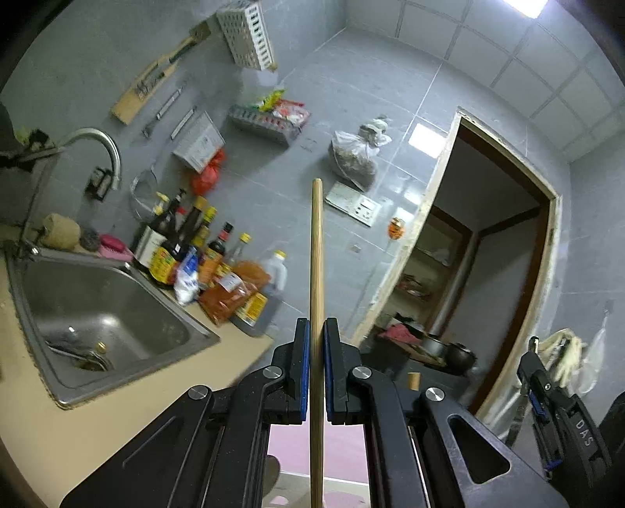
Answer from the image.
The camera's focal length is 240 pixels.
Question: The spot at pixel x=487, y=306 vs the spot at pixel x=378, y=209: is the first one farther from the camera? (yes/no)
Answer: Yes.

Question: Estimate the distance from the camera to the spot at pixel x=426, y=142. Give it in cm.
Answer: Approx. 77.2 cm.

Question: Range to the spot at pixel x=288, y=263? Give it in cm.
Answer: Approx. 74.7 cm.

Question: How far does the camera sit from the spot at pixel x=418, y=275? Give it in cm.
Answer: Approx. 204.4 cm.

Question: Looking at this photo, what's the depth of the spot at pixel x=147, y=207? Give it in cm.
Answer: Approx. 57.3 cm.

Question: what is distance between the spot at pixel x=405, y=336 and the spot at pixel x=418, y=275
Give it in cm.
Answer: Approx. 63.1 cm.

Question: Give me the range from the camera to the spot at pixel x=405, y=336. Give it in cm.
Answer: Approx. 168.2 cm.

